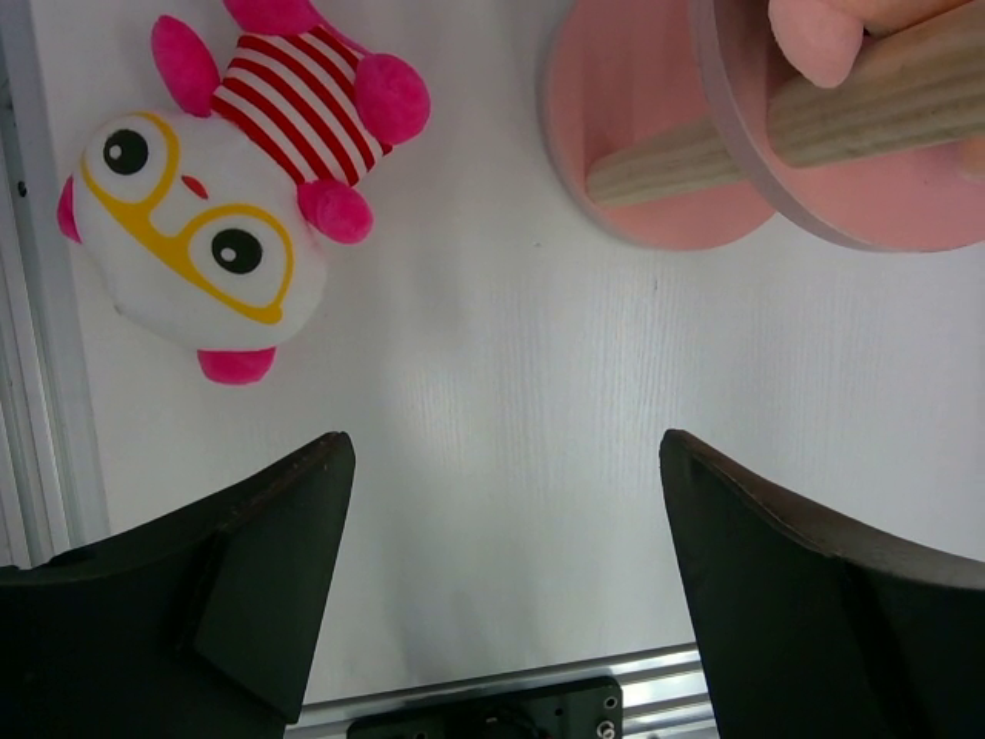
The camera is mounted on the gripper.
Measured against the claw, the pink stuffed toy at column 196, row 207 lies left.
